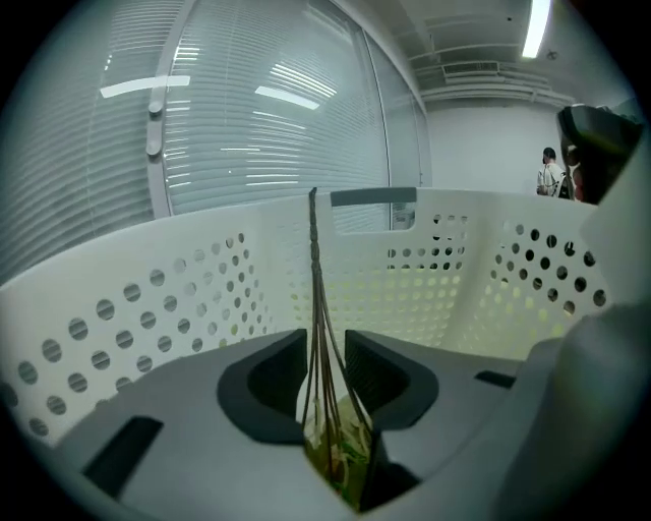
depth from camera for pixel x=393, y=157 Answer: 92.8 centimeters
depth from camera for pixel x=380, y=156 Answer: 81.2 centimeters
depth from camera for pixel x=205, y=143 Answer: 24.9 centimeters
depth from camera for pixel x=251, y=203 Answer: 37.4 centimeters
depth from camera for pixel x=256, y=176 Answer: 36.4 centimeters
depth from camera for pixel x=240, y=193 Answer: 34.5 centimeters
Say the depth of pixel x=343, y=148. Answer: 57.5 centimeters
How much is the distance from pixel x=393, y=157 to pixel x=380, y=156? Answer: 20.4 centimeters
